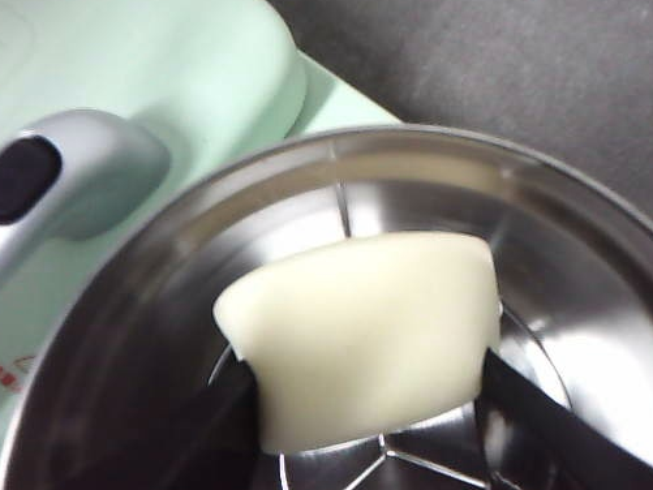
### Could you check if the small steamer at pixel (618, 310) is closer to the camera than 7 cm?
no

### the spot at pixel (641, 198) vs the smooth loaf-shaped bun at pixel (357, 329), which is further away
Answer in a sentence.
In terms of distance to the camera, between the spot at pixel (641, 198) and the smooth loaf-shaped bun at pixel (357, 329) the larger belongs to the spot at pixel (641, 198).

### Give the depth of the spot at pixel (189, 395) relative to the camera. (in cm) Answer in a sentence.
The distance between the lens and the spot at pixel (189, 395) is 15.4 cm.

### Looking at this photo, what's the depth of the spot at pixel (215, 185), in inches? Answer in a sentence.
Measured from the camera, the spot at pixel (215, 185) is 5.0 in away.

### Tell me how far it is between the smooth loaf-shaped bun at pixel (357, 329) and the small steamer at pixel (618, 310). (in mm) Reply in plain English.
Straight-line distance, the smooth loaf-shaped bun at pixel (357, 329) to the small steamer at pixel (618, 310): 57 mm.

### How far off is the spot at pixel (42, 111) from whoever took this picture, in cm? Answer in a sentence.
The spot at pixel (42, 111) lies at roughly 18.6 cm from the camera.

